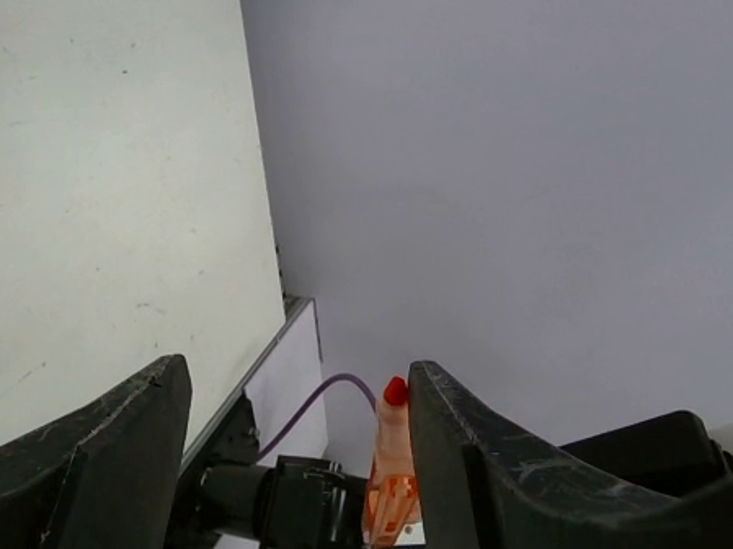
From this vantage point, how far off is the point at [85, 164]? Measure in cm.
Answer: That's 39.3 cm.
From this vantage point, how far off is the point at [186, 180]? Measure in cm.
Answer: That's 50.8 cm.
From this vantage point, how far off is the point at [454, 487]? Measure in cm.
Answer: That's 9.5 cm.
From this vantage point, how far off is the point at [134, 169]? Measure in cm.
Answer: That's 44.2 cm.
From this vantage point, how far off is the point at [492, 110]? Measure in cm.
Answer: That's 62.6 cm.
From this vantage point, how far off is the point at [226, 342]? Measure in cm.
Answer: That's 58.2 cm.
